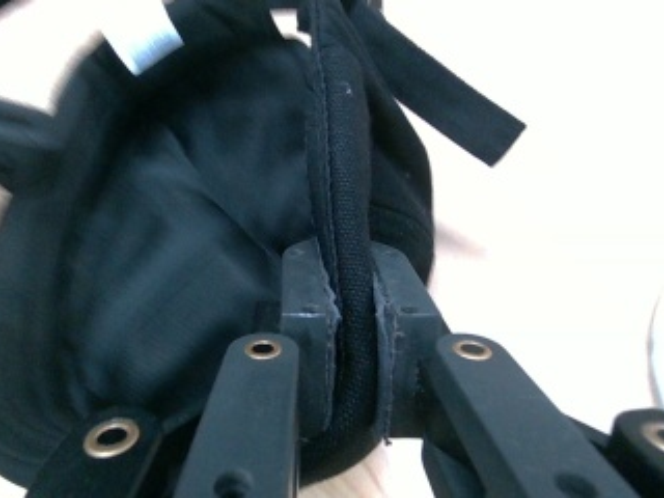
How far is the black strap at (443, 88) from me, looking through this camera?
Approximately 177 mm.
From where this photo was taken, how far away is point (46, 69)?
Approximately 285 mm.
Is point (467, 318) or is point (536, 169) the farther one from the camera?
Point (536, 169).
